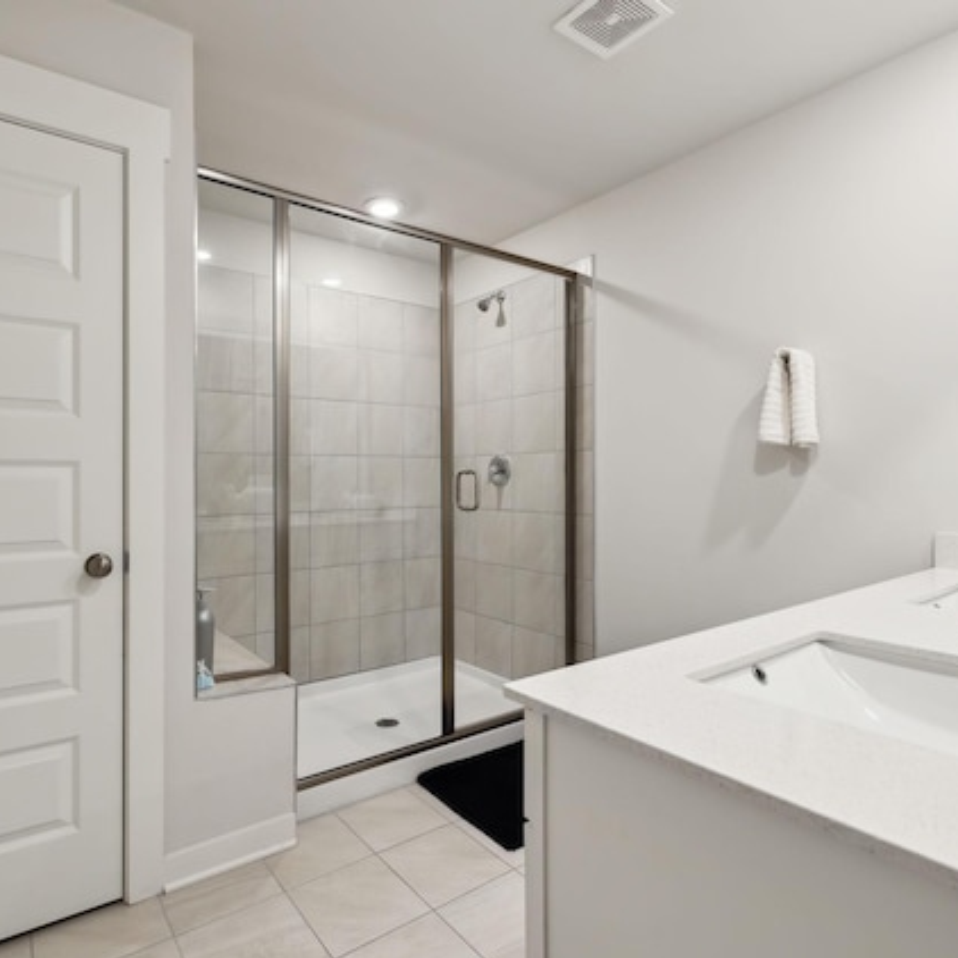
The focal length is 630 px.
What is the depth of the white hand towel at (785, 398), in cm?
222.3
